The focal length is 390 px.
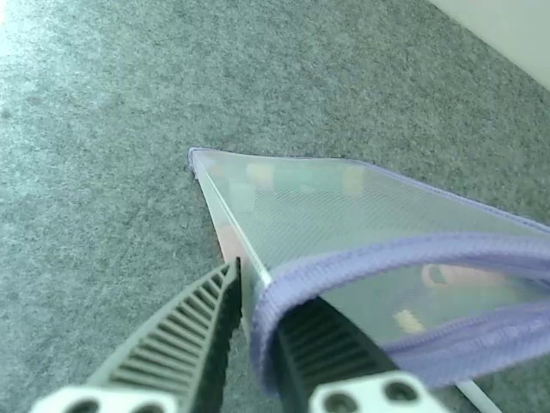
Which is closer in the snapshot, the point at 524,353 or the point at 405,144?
the point at 524,353

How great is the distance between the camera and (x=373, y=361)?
0.088 metres

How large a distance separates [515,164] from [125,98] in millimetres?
368

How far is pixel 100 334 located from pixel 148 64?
198mm

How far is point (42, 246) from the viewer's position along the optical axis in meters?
0.247

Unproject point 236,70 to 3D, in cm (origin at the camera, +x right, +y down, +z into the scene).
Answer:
(-3.1, -11.3, 32.3)

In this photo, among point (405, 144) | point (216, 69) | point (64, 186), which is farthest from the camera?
point (405, 144)

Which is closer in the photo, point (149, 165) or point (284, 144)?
point (149, 165)

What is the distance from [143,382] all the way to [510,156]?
41.8 cm

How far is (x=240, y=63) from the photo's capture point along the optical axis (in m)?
0.326

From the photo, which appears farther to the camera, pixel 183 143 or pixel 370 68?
pixel 370 68

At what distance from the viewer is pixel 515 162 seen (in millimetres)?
391

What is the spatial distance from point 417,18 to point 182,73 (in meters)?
0.256

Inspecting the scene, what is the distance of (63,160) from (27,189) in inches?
1.14

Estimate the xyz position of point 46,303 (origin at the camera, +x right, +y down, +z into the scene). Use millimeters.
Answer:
(-139, 59, 239)

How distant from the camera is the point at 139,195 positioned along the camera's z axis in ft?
0.896

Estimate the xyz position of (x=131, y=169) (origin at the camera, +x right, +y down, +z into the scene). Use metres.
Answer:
(-0.101, -0.027, 0.276)

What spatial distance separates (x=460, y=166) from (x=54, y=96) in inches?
13.61

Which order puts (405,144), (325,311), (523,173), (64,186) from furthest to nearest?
1. (523,173)
2. (405,144)
3. (64,186)
4. (325,311)

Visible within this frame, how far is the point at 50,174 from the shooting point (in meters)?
0.259

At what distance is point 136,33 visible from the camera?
0.305 m

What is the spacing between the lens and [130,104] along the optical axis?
0.945ft

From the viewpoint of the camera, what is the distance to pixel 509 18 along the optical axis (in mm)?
397
